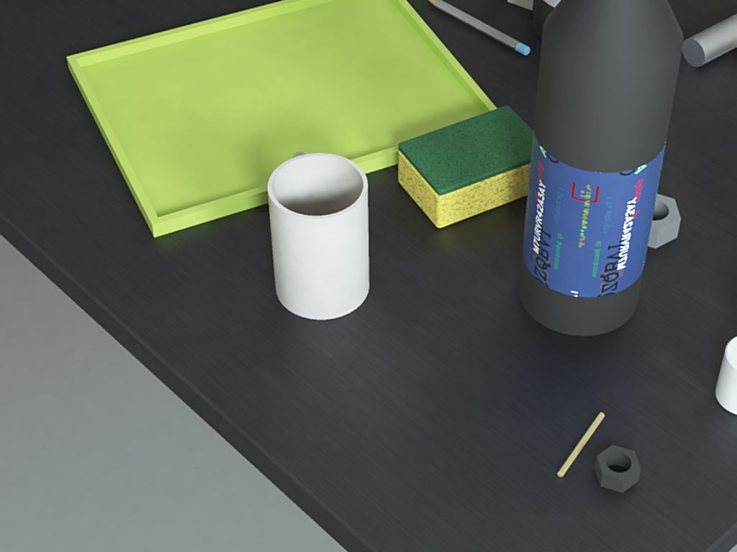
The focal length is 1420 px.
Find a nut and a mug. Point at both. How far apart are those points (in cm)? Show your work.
Nut: at (620, 460), depth ≈ 93.9 cm
Mug: at (319, 244), depth ≈ 98.9 cm
Difference across the image ≈ 24.7 cm
Depth difference = 98.9 − 93.9 = 5.0 cm
Total distance = √(difference across the image² + depth difference²) = √(24.7² + 5.0²) = 25.2 cm
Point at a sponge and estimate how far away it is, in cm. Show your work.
Pixel: (468, 165)
Edge pixels: (454, 124), (485, 211)
Apparent span = √((485 − 454)² + (211 − 124)²) = 92 px
Actual span ≈ 7.6 cm
Depth = focal length × actual span / apparent span = 1420 × 7.6 / 92 = 117.3 cm
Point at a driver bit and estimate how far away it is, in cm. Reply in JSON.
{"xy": [580, 444], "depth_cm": 95.2}
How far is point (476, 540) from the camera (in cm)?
90.3
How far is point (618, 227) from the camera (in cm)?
95.4
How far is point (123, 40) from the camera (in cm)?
129.3
